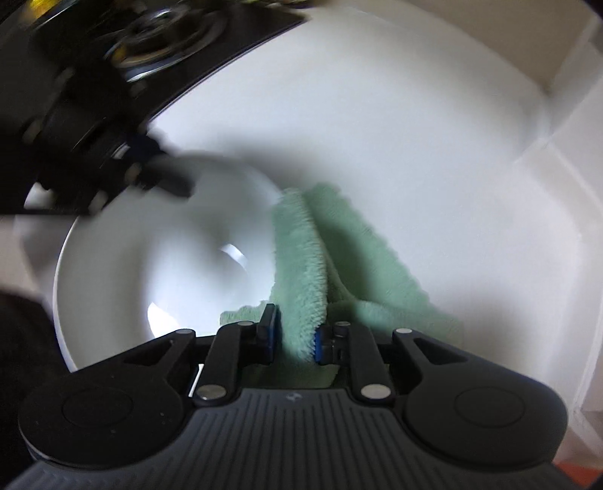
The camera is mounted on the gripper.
Query: Depth-wise, how much farther is the point at column 460, row 91 than the point at column 499, row 249 (cm)? Answer in JSON.
Result: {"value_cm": 6.7}
Query: Depth to the point at column 406, row 34, please. [cm] Answer in JSON.
Result: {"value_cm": 32.4}
Query: Between the point at column 406, row 34 and the point at column 231, row 64, what's the distance (cm)? Answer in JSON.
Result: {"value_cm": 28.0}
Query: Quick one: how much further out is the point at column 231, row 64 than the point at column 469, row 224 (cm)? Answer in JSON.
Result: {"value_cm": 7.5}
Query: What distance is the point at column 213, row 353 from the camera at (cm)? Answer in JSON.
Result: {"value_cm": 7.4}
Query: Camera distance of the point at column 407, row 154 (cm)? Answer in JSON.
Result: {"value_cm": 24.9}
